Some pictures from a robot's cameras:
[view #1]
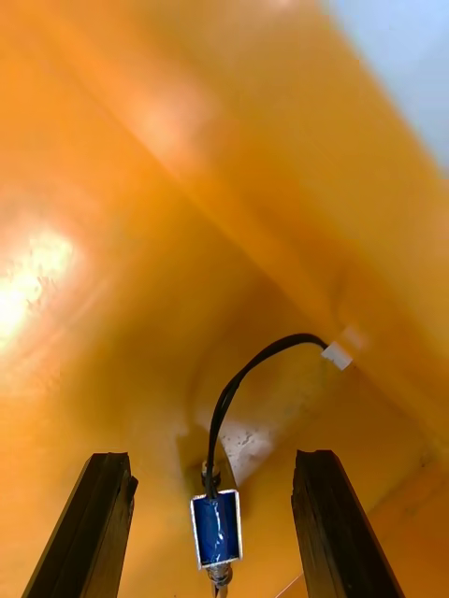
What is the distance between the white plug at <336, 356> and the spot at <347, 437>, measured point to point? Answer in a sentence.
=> My estimate is 0.033 meters.
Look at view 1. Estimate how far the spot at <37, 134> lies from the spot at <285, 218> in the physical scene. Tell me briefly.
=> About 0.072 meters apart.
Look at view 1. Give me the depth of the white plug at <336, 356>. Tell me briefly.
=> 0.124 meters.
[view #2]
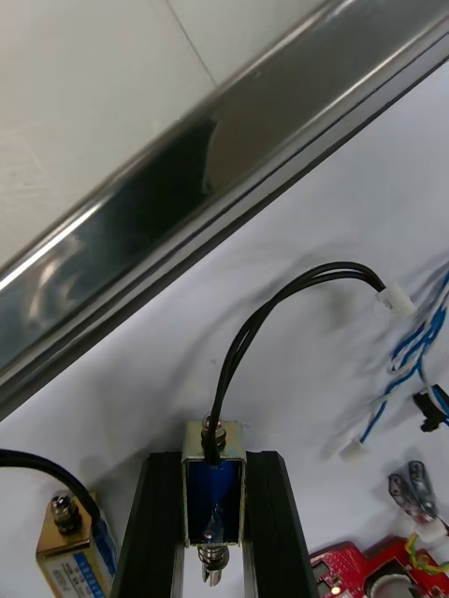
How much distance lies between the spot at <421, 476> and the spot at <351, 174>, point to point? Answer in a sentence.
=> I get 0.104 meters.
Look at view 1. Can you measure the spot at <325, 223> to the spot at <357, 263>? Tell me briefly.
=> roughly 0.017 meters
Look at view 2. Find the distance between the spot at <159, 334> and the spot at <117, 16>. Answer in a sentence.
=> That's roughly 0.069 meters.
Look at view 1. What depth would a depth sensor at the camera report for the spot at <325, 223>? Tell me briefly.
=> Depth: 0.114 meters.
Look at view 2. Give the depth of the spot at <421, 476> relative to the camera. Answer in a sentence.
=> I'd estimate 0.123 meters.
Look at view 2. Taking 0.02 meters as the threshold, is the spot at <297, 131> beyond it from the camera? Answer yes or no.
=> yes
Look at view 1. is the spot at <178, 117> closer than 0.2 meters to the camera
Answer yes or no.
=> yes
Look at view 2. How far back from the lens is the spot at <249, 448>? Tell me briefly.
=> Around 0.110 meters.
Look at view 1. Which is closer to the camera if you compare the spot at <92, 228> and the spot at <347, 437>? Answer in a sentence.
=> The spot at <92, 228> is closest.
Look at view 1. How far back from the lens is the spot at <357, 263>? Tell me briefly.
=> 0.119 meters from the camera.
